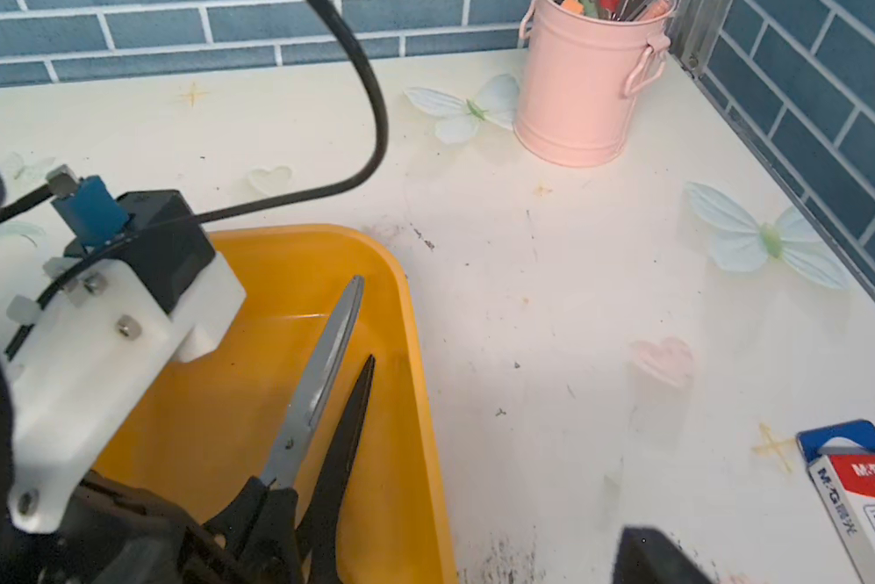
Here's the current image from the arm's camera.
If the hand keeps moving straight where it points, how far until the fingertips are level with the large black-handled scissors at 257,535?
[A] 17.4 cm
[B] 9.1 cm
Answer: B
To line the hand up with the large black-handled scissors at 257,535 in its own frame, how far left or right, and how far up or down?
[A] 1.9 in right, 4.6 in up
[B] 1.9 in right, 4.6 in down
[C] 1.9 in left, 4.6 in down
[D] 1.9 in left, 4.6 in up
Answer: C
